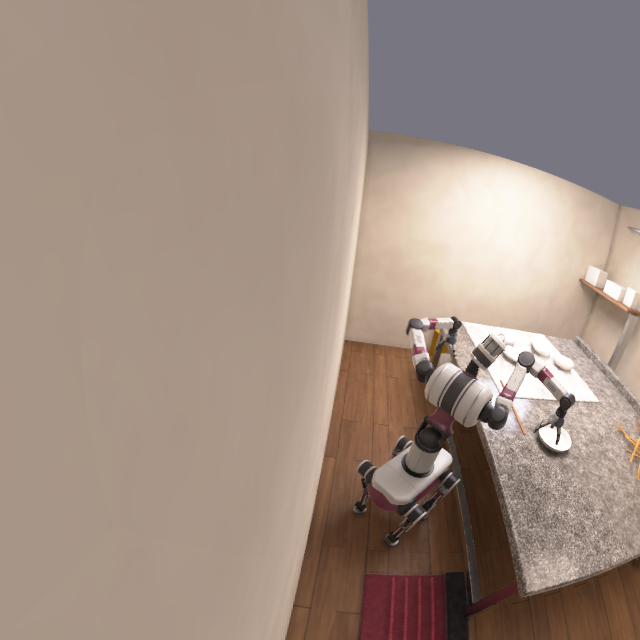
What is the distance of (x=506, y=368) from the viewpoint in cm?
213.6

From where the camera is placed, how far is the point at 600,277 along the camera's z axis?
2646 millimetres

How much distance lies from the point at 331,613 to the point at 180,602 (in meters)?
1.85

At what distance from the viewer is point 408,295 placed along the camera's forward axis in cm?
351.4

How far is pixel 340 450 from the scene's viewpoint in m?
2.28

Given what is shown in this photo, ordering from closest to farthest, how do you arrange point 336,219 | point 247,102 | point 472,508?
point 247,102
point 336,219
point 472,508

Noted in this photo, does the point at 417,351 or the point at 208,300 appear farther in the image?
the point at 417,351

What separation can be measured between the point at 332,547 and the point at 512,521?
108.4 centimetres

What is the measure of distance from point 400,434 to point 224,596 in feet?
8.62

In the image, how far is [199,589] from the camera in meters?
0.08

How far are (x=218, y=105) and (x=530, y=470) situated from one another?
1880 millimetres

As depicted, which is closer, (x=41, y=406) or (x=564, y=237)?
(x=41, y=406)

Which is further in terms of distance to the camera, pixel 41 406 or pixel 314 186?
pixel 314 186

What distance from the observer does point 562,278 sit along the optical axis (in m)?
3.05

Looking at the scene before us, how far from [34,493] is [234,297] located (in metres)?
0.08

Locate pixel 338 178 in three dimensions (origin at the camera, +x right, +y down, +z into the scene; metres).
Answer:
(0.025, -0.190, 0.380)

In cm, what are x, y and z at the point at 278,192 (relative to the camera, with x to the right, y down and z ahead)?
(-1.9, -5.8, 13.0)

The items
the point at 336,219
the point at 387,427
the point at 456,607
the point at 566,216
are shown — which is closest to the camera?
the point at 336,219

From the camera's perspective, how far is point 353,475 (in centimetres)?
206.4

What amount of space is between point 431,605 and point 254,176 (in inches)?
80.07

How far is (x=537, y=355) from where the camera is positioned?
2357 millimetres

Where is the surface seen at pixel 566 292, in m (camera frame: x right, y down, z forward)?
(3.264, -0.364, 3.108)

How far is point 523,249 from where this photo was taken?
3.02 m
